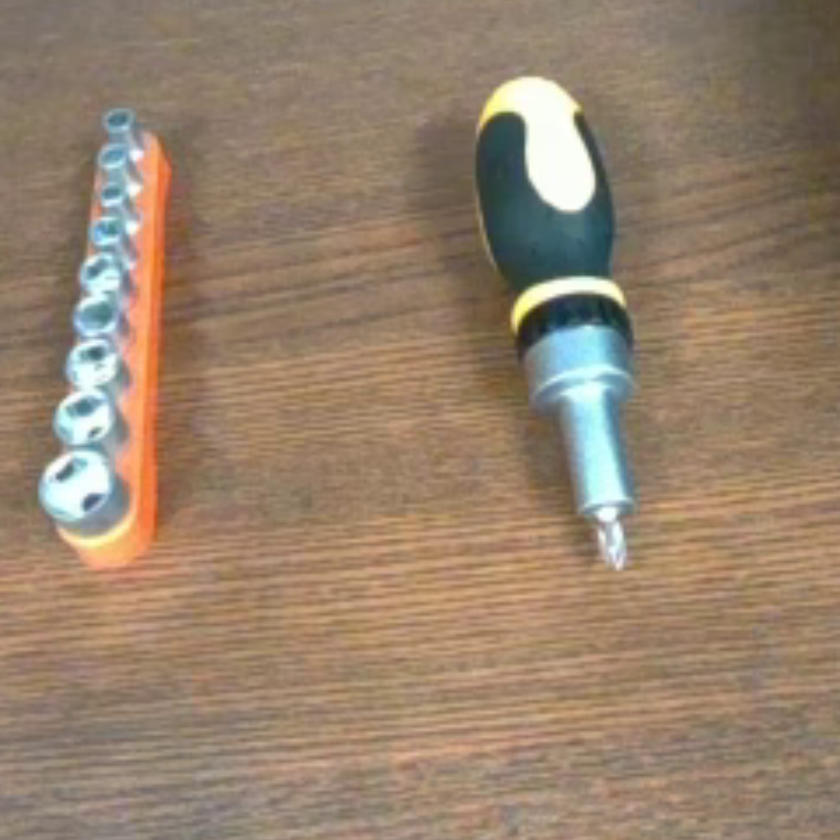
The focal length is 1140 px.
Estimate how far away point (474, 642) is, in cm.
22.2
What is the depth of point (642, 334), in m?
0.258
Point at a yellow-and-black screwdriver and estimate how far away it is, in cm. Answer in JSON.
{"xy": [544, 190], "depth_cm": 24.7}
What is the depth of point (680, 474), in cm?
23.6
